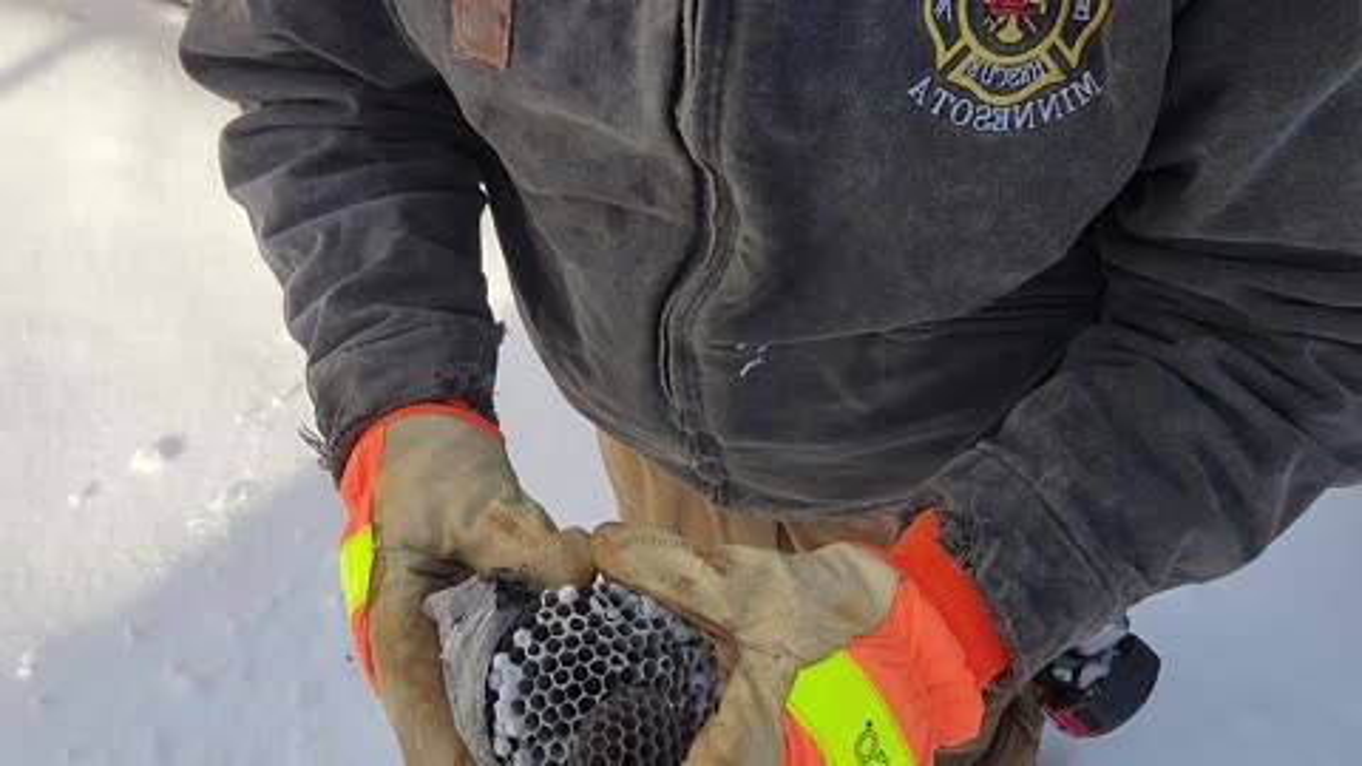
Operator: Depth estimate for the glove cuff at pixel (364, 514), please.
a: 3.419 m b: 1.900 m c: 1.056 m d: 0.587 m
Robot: c
